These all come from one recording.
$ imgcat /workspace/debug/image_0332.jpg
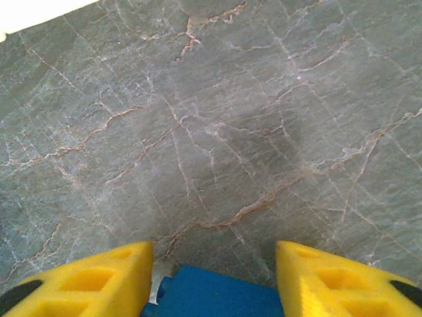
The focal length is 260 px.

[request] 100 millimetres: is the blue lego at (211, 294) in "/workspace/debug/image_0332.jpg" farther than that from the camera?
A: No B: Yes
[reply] A
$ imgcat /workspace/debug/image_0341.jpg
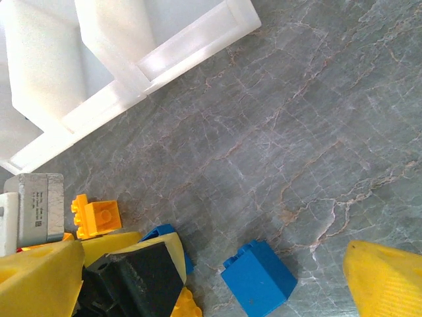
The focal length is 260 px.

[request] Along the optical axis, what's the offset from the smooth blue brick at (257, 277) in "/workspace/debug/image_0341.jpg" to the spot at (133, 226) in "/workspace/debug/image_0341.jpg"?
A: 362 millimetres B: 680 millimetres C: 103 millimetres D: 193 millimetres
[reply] C
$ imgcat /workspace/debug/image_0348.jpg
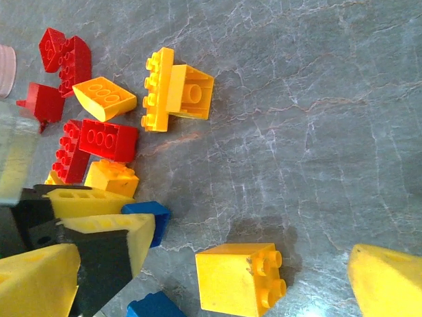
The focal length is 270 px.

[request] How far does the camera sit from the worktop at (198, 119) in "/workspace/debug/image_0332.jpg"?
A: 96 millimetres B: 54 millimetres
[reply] A
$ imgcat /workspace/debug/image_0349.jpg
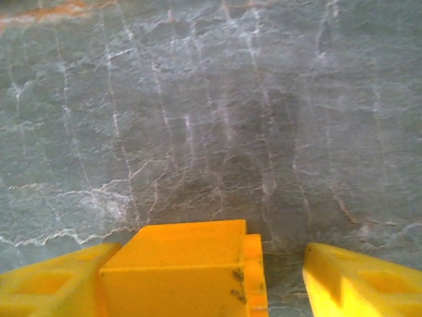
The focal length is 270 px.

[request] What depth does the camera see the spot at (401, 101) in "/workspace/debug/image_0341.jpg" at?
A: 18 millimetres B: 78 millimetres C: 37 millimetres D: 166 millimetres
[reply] D
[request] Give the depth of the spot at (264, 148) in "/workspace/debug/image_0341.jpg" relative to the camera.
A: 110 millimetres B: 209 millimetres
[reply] B
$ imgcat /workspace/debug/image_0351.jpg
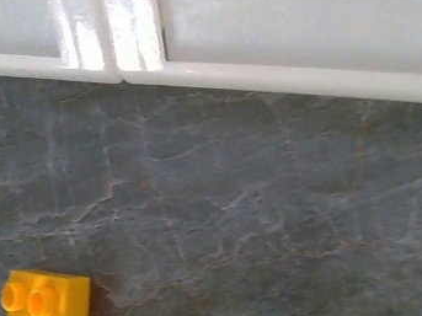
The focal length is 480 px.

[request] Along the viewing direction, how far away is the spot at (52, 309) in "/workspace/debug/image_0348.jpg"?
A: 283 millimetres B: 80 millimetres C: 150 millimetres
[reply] B
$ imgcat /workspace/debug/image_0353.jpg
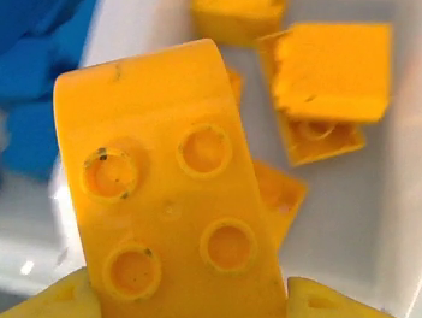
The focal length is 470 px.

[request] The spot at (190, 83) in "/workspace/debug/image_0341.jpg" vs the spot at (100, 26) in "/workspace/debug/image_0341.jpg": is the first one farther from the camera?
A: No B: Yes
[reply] B
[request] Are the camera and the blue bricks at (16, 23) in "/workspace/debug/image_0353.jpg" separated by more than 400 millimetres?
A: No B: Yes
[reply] A
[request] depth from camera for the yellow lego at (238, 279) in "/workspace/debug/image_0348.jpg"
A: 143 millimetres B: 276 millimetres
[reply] A
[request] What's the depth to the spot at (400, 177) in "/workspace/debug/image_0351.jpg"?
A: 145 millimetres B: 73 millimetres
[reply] A
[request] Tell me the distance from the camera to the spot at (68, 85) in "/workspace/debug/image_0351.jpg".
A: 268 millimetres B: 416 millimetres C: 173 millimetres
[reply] C
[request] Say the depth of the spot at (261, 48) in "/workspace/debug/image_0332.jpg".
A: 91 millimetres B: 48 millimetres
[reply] A
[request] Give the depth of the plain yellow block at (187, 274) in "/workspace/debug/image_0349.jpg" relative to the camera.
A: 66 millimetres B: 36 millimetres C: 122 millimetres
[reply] A
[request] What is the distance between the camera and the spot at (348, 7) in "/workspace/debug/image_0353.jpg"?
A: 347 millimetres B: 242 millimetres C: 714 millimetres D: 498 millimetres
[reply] B
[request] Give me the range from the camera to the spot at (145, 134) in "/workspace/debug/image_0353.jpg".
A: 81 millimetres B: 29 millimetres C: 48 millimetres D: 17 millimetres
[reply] A
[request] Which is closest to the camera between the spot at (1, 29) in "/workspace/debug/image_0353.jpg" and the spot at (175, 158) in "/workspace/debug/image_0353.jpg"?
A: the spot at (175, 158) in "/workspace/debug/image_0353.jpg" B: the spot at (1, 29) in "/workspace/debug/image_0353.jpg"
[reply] A
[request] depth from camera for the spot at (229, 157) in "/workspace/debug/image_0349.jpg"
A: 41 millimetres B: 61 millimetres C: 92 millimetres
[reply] C
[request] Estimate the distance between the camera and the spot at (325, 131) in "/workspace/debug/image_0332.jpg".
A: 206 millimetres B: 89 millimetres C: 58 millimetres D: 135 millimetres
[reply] B
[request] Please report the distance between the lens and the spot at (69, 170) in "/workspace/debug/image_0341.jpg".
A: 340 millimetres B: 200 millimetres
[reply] A
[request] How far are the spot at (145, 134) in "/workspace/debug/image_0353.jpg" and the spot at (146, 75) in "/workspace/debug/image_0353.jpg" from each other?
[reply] 11 millimetres
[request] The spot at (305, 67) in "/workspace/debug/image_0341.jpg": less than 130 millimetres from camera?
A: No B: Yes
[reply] A
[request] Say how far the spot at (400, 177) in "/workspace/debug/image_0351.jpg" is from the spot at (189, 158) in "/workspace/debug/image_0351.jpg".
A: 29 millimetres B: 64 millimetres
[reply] B
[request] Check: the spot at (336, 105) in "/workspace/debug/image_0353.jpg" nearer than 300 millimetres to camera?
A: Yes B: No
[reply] A
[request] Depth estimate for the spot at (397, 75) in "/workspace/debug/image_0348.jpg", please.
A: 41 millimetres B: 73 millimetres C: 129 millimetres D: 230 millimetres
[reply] C
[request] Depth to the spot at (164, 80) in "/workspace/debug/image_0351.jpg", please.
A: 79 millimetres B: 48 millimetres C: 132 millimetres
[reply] C
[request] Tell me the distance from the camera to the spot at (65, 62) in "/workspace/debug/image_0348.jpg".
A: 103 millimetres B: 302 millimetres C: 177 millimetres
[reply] B
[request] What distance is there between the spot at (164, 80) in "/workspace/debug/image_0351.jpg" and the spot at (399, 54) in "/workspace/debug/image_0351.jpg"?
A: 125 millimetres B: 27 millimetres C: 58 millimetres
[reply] C
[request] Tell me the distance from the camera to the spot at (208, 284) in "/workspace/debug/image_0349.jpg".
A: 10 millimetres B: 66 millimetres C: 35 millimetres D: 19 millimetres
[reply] B
